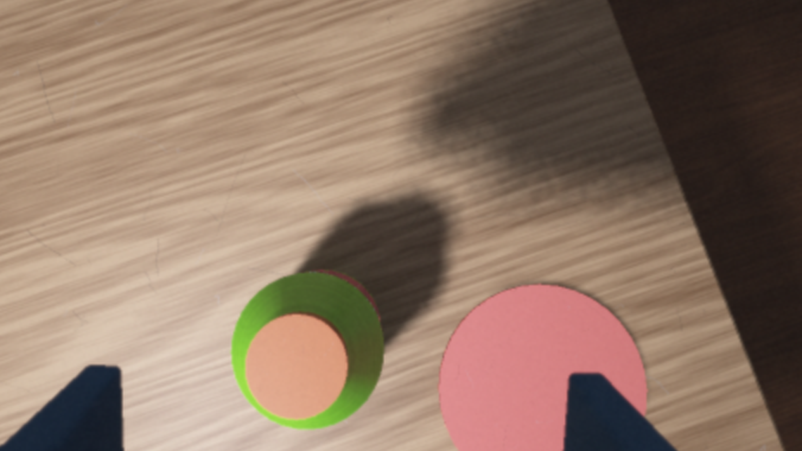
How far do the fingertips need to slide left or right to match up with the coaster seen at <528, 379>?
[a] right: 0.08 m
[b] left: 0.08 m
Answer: a
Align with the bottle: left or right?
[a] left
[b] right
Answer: a
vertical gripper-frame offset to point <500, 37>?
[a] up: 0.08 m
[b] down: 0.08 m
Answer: a
